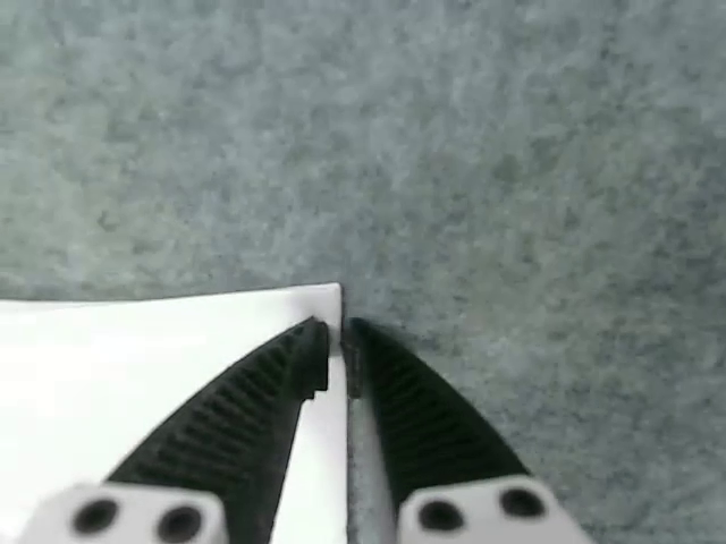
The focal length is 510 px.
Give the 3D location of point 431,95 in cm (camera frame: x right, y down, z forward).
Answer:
(1.4, -3.3, 9.9)

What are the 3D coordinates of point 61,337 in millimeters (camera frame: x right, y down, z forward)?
(-69, 17, 121)

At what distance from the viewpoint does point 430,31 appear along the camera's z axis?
94 millimetres

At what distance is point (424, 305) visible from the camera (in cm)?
11.6

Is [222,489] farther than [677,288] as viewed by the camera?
No

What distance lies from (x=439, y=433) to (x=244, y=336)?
5.2cm

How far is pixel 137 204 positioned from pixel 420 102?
6.2cm

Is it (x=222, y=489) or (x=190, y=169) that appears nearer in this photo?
(x=222, y=489)

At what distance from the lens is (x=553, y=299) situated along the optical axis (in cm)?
11.5

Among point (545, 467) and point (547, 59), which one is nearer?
point (547, 59)

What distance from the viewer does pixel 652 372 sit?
12.1 centimetres

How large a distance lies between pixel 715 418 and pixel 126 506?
13.2 centimetres

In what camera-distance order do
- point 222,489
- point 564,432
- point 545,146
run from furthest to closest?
point 564,432 > point 545,146 > point 222,489

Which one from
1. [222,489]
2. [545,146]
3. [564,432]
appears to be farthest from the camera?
[564,432]

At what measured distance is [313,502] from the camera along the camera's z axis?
0.453ft

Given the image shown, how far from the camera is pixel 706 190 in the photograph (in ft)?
0.34

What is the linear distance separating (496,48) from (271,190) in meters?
0.05

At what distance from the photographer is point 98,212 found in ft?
0.36

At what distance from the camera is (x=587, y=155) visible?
0.336 ft

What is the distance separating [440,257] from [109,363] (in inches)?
3.23

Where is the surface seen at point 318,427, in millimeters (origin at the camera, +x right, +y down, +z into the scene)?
(-10, 41, 129)

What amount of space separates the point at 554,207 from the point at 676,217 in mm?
25

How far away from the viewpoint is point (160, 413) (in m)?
0.13
